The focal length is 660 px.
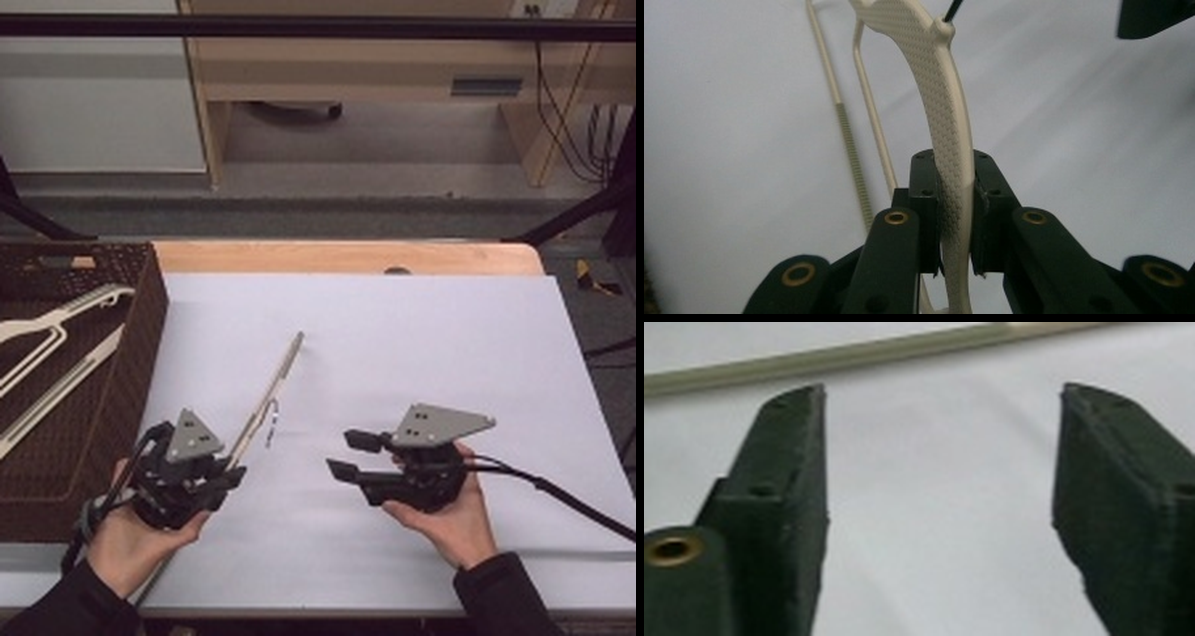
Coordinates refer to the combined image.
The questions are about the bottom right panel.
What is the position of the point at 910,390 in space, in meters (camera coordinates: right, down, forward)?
(-0.004, -0.034, 0.250)

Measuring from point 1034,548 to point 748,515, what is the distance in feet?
0.463

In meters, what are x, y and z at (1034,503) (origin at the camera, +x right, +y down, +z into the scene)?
(0.036, 0.007, 0.213)

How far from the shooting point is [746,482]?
7.5cm

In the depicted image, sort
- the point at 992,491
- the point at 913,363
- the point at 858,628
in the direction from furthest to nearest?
the point at 913,363 > the point at 992,491 > the point at 858,628

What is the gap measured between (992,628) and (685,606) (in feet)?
0.444

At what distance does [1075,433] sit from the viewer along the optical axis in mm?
95

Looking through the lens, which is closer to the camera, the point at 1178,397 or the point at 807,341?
the point at 1178,397

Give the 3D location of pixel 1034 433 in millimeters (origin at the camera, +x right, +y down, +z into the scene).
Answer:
(40, -16, 232)

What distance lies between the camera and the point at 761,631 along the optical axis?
0.253 feet

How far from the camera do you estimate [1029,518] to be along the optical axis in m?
0.209

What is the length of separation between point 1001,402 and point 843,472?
64 millimetres

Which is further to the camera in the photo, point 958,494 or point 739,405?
point 739,405

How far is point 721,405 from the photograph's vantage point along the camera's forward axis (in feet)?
0.829

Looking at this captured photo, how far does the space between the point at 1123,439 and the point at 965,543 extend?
0.123 metres

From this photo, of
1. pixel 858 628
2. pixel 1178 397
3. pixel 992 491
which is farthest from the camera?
pixel 1178 397

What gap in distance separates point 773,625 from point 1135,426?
0.170 ft

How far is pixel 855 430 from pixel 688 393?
0.073 metres

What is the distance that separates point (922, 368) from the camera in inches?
10.13

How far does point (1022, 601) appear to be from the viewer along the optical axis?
0.192 meters

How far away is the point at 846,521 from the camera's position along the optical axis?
0.214 meters

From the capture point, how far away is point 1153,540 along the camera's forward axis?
0.248ft
